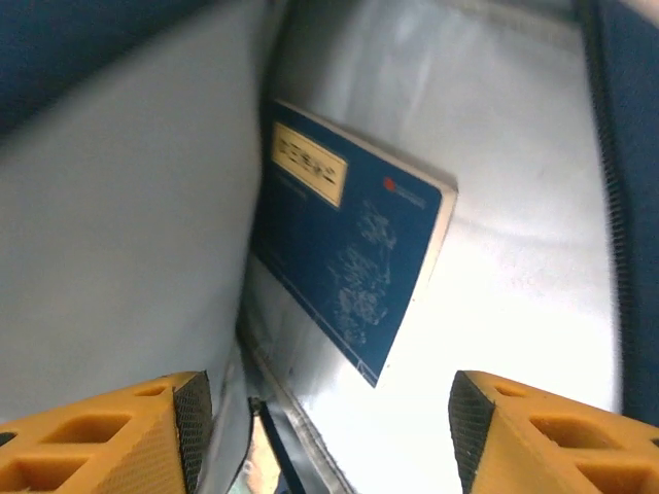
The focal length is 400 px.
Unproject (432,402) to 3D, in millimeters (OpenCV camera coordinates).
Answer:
(55, 84, 216)

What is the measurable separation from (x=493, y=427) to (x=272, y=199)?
0.263 metres

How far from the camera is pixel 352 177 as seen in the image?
24.1 cm

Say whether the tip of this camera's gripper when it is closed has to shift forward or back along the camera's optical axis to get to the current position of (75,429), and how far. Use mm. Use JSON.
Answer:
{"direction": "back", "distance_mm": 24}

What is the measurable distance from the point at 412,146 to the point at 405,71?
0.129 ft

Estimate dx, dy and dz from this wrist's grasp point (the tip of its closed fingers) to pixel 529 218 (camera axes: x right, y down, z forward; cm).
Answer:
(8.3, -4.7, 7.6)

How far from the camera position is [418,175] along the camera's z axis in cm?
20.5

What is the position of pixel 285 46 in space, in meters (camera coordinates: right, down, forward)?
(-0.032, -0.139, 0.279)

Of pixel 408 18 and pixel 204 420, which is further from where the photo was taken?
pixel 408 18

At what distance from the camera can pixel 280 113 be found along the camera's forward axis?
11.46 inches

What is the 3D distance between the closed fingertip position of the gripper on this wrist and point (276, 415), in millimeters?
254

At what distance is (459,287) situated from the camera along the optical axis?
197 millimetres

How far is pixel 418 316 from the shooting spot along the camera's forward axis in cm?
21.6

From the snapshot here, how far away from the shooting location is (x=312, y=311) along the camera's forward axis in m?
0.287

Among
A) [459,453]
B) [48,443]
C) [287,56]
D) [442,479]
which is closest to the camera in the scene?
[48,443]

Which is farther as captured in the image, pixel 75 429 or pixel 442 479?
pixel 442 479

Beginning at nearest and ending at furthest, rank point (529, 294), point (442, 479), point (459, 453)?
point (459, 453) < point (529, 294) < point (442, 479)

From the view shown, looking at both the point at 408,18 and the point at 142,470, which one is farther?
the point at 408,18

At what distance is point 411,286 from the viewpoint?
215 mm

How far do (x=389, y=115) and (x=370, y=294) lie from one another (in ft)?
0.337

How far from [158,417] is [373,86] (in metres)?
0.204

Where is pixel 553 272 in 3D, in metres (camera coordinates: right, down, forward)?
(0.091, 0.011, 0.164)

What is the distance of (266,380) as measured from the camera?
33.9 centimetres

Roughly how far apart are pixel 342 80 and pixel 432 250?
11.8 cm

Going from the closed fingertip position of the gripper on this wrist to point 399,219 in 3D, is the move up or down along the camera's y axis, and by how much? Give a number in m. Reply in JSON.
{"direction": "up", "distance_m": 0.050}

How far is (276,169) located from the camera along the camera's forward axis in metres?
0.304

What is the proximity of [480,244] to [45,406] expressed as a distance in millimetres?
223
